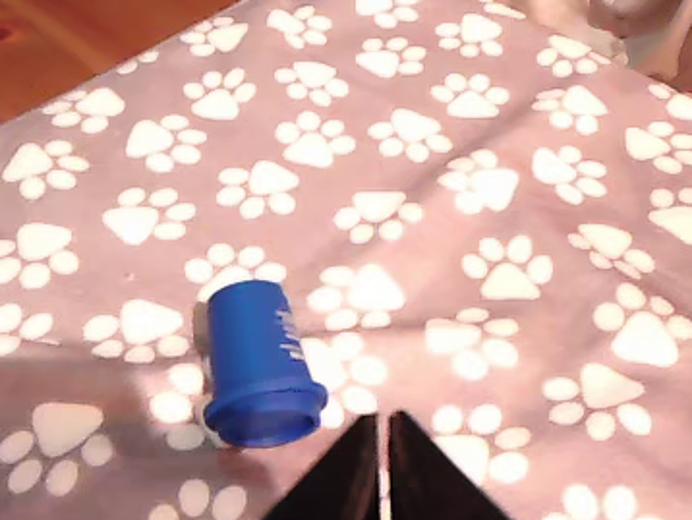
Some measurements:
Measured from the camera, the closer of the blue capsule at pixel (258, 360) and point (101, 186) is the blue capsule at pixel (258, 360).
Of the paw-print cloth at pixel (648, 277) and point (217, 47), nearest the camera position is the paw-print cloth at pixel (648, 277).
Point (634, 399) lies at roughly 11 inches from the camera.
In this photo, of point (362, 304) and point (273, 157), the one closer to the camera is point (362, 304).
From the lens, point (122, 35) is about 16 inches away.
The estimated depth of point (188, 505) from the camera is 10 inches.
